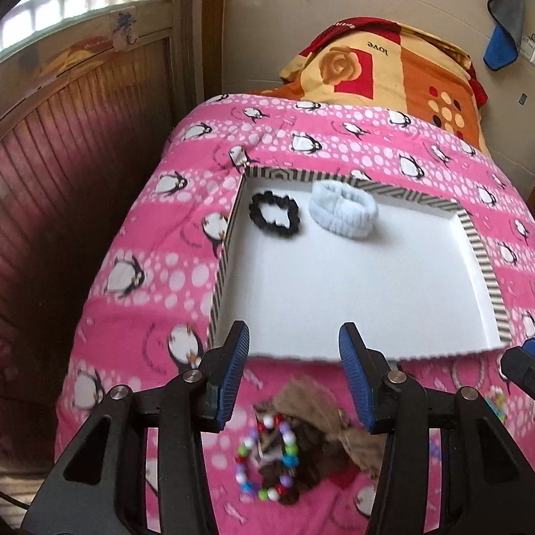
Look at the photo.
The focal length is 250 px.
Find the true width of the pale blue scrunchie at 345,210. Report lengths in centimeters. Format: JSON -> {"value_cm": 7.8}
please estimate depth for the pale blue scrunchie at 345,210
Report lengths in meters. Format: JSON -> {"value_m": 0.271}
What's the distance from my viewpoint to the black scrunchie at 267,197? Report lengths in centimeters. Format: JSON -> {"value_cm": 30.2}
